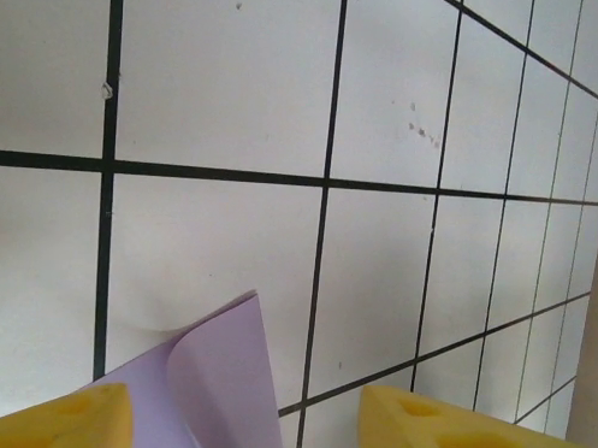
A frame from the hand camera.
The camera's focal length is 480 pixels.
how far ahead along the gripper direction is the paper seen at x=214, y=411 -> 6.2 centimetres.
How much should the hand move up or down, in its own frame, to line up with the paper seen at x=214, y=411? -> Down 6.8 centimetres.
